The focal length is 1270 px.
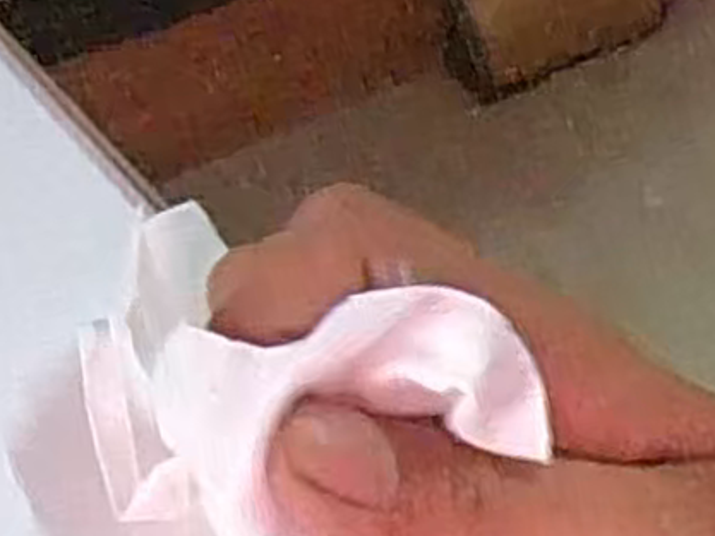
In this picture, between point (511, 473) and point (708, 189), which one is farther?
point (708, 189)

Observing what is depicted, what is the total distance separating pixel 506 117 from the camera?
40.84 inches

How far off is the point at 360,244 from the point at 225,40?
83.3cm

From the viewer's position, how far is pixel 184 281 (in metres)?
0.236

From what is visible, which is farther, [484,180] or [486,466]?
[484,180]

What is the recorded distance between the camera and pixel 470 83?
3.398 feet

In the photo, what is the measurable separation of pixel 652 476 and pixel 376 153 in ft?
2.670

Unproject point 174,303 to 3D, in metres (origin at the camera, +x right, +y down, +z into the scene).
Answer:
(-0.034, 0.007, 0.236)

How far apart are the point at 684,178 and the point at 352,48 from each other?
0.910 ft

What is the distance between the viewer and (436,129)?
0.996 m

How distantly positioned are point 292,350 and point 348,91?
855 millimetres

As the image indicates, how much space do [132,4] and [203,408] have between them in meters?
0.814

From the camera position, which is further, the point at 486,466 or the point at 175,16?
the point at 175,16

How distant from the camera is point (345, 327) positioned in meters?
0.177

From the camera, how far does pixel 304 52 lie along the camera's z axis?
101.8cm

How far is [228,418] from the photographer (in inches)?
6.97

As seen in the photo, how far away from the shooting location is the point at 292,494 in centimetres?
17.4

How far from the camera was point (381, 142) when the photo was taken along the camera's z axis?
0.991 m

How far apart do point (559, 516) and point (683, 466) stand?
2.4 cm

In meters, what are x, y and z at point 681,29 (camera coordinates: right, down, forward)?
(0.274, -0.202, 1.074)

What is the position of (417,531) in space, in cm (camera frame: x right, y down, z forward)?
(0.8, 3.7, 17.9)
